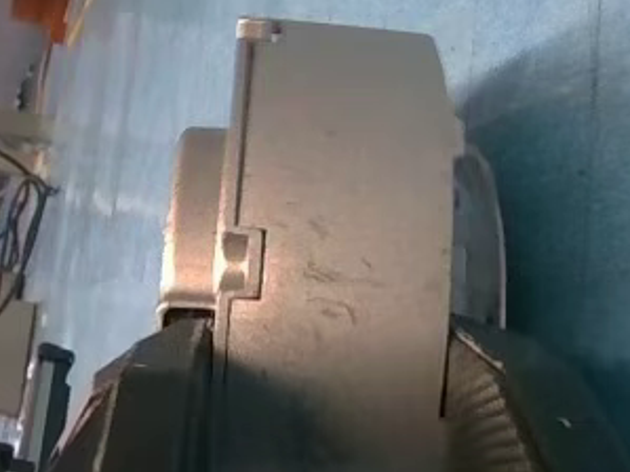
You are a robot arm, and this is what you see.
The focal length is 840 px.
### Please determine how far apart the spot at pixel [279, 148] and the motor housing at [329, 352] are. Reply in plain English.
In the real scene, the spot at pixel [279, 148] and the motor housing at [329, 352] are separated by 2.5 cm, point to point.

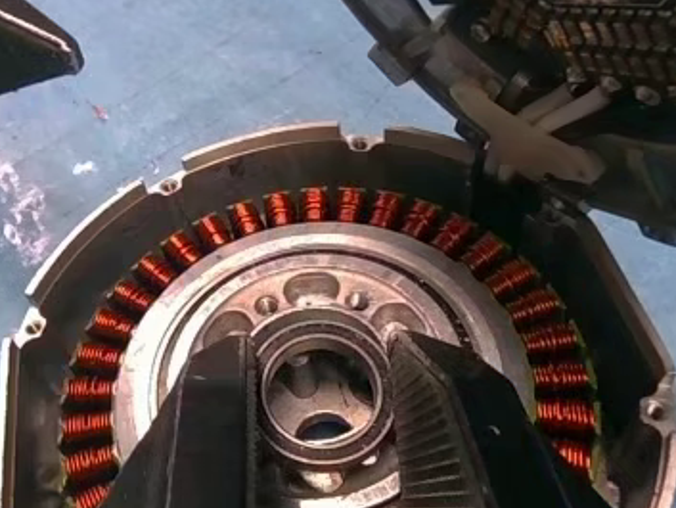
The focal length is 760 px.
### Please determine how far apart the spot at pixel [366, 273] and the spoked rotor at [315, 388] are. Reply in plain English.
In the real scene, the spot at pixel [366, 273] and the spoked rotor at [315, 388] are separated by 1.9 cm, point to point.

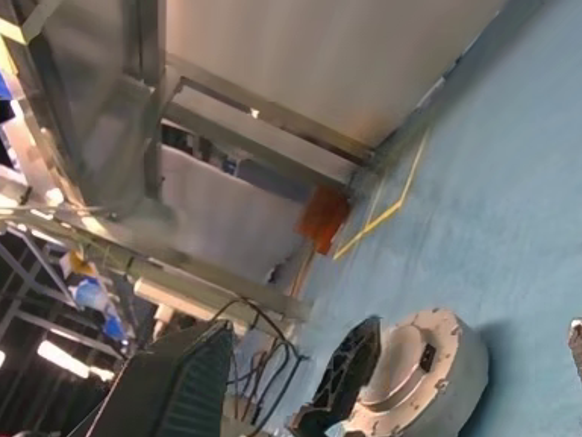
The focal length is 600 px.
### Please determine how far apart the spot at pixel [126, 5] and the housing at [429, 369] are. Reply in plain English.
In the real scene, the spot at pixel [126, 5] and the housing at [429, 369] are separated by 66.0 cm, point to point.

